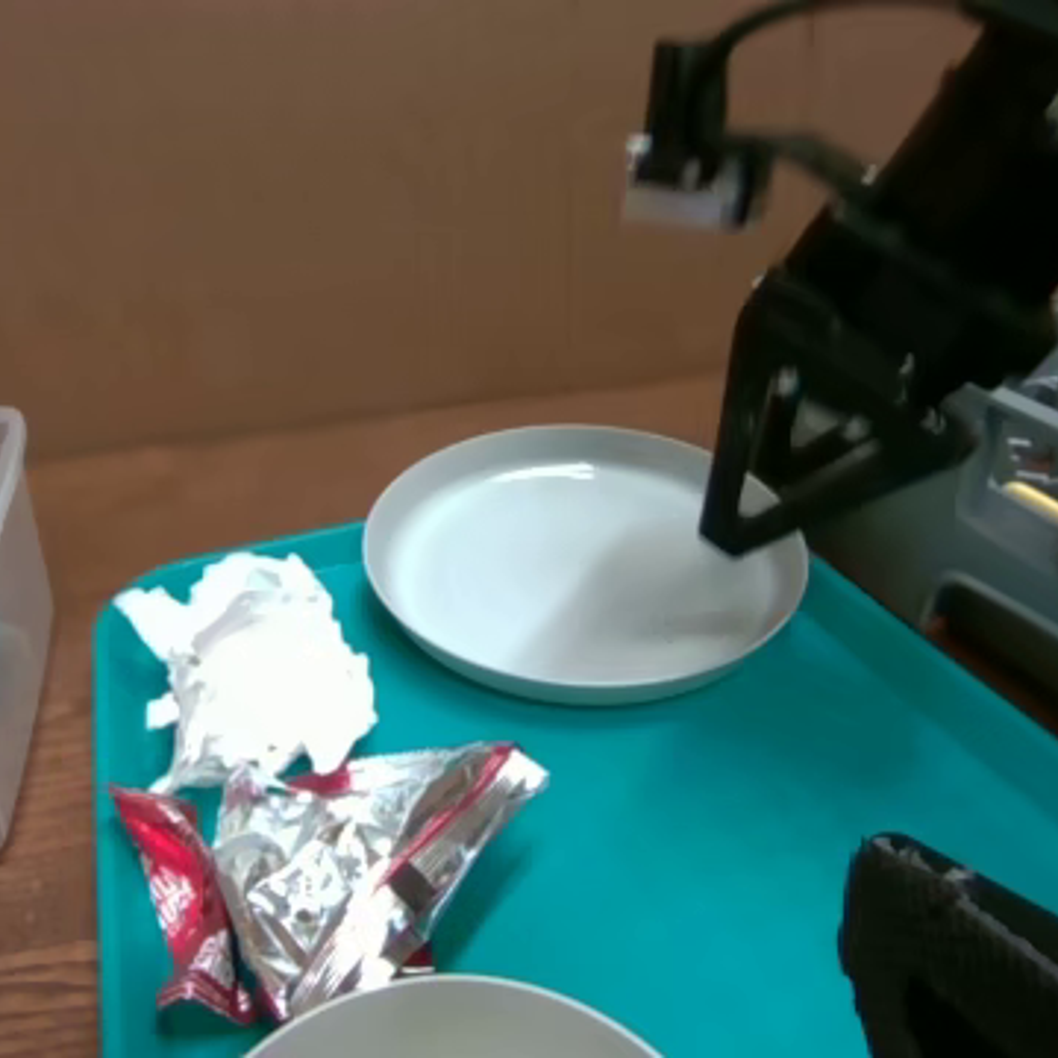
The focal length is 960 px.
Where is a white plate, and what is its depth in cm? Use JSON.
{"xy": [551, 577], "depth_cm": 43.6}
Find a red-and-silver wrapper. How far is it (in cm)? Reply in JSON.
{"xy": [348, 850], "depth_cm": 27.4}
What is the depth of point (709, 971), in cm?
26.5
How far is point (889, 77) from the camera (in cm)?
57.0
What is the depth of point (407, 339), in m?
0.607
